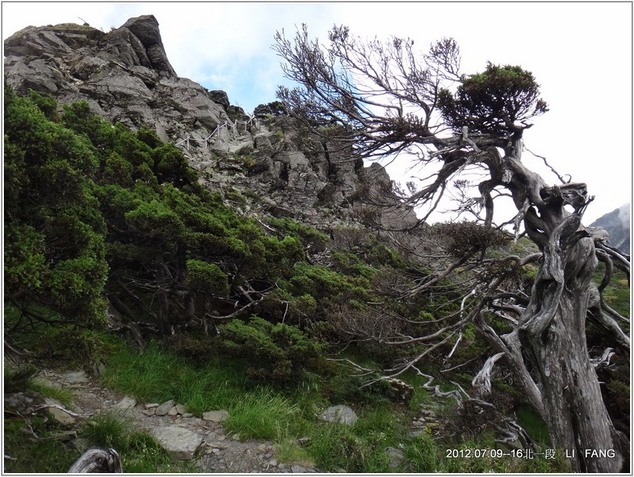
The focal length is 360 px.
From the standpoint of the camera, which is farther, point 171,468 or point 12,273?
point 171,468

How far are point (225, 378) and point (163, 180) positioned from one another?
5.24m

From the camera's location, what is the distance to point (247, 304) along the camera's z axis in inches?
300

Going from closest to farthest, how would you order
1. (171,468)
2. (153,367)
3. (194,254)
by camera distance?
(171,468)
(153,367)
(194,254)

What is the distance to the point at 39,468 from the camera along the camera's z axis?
3.42m

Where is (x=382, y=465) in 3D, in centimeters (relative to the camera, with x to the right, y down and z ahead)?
(80, 277, 435)

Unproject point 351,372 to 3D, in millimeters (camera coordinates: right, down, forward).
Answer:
(700, 2697, 7176)

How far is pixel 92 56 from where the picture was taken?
20844 millimetres

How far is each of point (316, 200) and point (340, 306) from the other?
1152 centimetres

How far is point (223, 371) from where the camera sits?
19.5ft

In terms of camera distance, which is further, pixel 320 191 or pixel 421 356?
pixel 320 191

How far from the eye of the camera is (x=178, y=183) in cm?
901

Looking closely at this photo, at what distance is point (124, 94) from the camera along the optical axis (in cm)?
1873

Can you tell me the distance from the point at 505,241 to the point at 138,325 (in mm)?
6423

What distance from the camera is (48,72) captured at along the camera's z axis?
17750 mm

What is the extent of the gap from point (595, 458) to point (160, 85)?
25409mm

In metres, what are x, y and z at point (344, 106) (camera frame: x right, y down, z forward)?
(0.46, -2.19, 5.94)

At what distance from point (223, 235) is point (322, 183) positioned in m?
13.3

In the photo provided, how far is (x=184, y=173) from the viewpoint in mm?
8805

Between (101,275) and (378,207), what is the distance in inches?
161

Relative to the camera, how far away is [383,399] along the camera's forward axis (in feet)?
20.1

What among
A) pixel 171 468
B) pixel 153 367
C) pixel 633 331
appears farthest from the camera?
pixel 153 367
